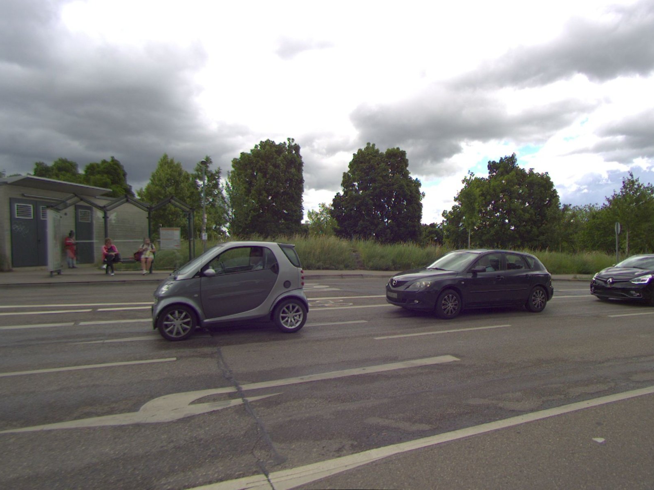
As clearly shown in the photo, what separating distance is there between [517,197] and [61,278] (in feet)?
97.5

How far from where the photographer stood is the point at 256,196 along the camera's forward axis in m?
29.8

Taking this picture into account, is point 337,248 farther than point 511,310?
Yes

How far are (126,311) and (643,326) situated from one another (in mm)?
9871

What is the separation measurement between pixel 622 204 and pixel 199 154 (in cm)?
2852

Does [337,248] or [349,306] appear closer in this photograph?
[349,306]

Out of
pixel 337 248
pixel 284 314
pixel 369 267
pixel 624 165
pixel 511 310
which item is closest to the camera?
pixel 284 314

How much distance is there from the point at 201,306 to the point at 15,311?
436 cm

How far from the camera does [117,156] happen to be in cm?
4155

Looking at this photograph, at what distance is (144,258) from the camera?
1600 cm

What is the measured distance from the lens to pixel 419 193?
3362cm

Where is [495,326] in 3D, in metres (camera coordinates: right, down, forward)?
(3.02, 1.42, 7.02)

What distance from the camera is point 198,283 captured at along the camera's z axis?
21.4ft

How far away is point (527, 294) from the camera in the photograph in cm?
919

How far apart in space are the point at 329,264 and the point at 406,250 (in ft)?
16.5

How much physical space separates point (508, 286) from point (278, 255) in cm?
539

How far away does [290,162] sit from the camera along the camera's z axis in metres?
31.6

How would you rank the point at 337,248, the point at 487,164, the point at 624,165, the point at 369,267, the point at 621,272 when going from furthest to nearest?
1. the point at 487,164
2. the point at 624,165
3. the point at 337,248
4. the point at 369,267
5. the point at 621,272

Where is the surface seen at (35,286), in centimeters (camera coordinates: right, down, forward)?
(-817, 112, 1190)

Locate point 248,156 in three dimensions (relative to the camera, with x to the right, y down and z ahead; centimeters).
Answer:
(-593, -650, 3135)

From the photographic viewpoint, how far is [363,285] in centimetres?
1280

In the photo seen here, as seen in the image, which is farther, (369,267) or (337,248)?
(337,248)

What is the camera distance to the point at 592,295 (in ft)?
37.0
